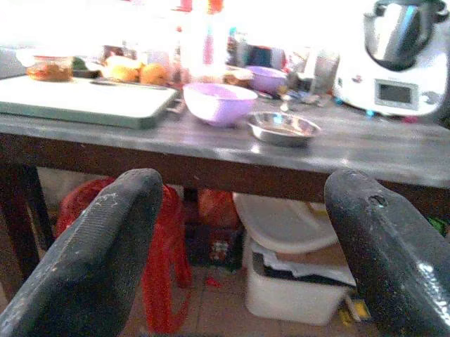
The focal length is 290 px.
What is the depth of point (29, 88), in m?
0.581
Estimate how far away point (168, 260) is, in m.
0.705
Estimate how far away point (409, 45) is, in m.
0.775
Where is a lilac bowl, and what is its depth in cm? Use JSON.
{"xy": [219, 104], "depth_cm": 50.7}
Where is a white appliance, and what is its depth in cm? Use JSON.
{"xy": [415, 90], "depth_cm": 79.1}
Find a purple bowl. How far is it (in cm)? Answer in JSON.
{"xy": [268, 78], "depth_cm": 86.7}
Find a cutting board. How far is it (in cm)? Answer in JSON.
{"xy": [133, 107], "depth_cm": 53.7}
